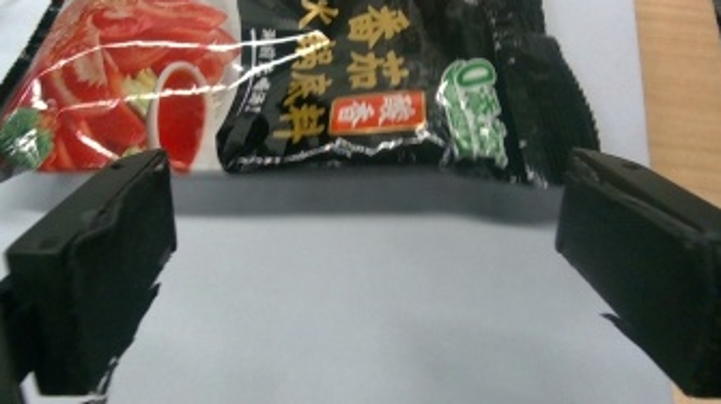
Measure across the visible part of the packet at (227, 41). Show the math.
Physical size: about 22.9 cm
Endpoints: (32, 40), (557, 44)
Apparent size = sqrt((557 - 32)^2 + (44 - 40)^2) = 525 px
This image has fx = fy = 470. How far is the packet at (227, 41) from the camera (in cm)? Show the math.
Distance from the camera = focal length * physical size / apparent size = 470 * 22.9 / 525 = 20.5 cm
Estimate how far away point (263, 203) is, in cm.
18.2
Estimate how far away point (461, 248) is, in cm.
16.0
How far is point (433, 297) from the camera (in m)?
0.15
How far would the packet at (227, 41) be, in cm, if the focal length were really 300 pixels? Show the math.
Distance from the camera = focal length * physical size / apparent size = 300 * 22.9 / 525 = 13.1 cm
